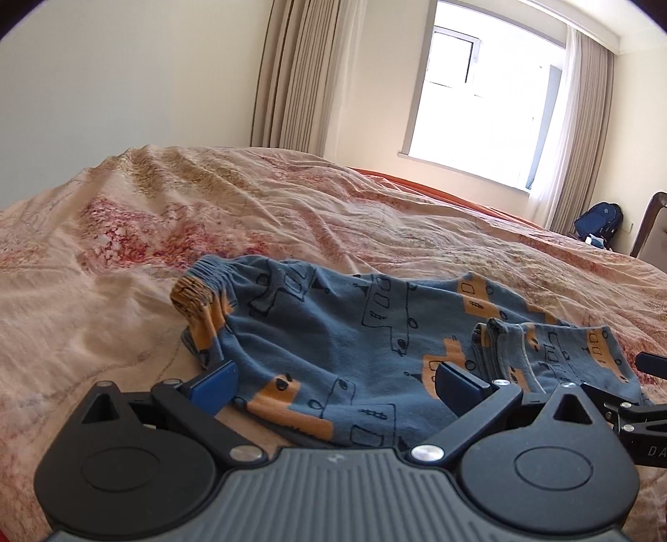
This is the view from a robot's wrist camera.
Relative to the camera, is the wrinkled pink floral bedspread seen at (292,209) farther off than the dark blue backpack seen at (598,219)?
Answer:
No.
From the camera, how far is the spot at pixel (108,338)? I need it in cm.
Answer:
16.4 cm.
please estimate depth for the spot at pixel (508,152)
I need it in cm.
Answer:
277.9 cm.
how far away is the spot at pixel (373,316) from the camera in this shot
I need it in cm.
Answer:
23.3 cm.
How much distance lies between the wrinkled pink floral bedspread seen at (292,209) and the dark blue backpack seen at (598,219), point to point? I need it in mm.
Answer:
2520 mm.
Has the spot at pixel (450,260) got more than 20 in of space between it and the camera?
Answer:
No.
